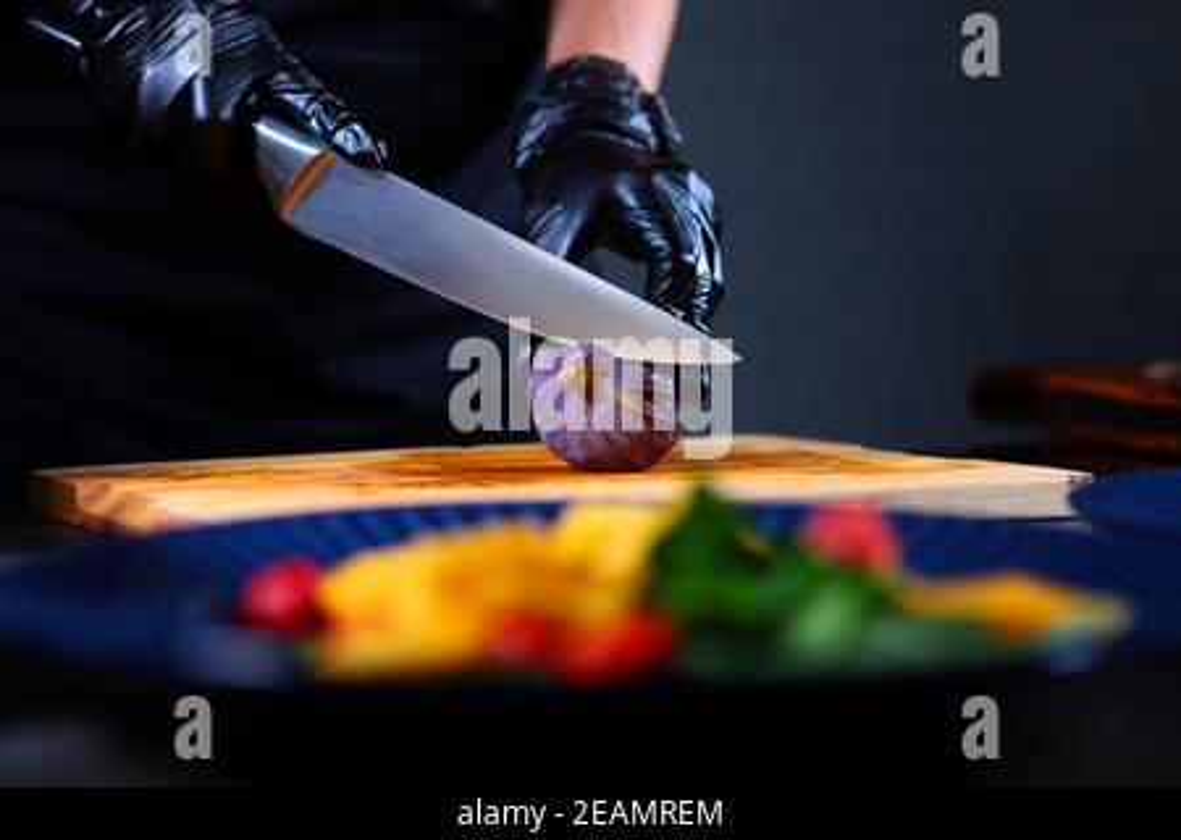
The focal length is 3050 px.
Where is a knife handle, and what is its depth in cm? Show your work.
Position in the image: (271, 135)
Edge pixels: (27, 19), (316, 179)
Span in pixels = sqrt((316 - 27)^2 + (179 - 19)^2) = 330 px
True span ≈ 12.5 cm
Distance from the camera = focal length * true span / span in pixels = 3050 * 12.5 / 330 = 115.5 cm
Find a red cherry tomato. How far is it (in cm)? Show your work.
Position in the image: (615, 649)
Edge pixels: (552, 665), (675, 631)
Span in pixels = sqrt((675 - 552)^2 + (665 - 631)^2) = 128 px
True span ≈ 3.1 cm
Distance from the camera = focal length * true span / span in pixels = 3050 * 3.1 / 128 = 73.9 cm
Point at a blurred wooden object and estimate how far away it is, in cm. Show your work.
Position in the image: (536, 476)
Edge pixels: (32, 492), (1087, 476)
Span in pixels = sqrt((1087 - 32)^2 + (492 - 476)^2) = 1055 px
True span ≈ 40.3 cm
Distance from the camera = focal length * true span / span in pixels = 3050 * 40.3 / 1055 = 116.5 cm
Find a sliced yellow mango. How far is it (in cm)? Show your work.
Position in the image: (1009, 605)
Edge pixels: (898, 594), (1121, 615)
Span in pixels = sqrt((1121 - 898)^2 + (615 - 594)^2) = 224 px
True span ≈ 5.6 cm
Distance from the camera = focal length * true span / span in pixels = 3050 * 5.6 / 224 = 76.2 cm
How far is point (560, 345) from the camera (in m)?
1.229
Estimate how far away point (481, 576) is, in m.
0.747
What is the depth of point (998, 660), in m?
0.729
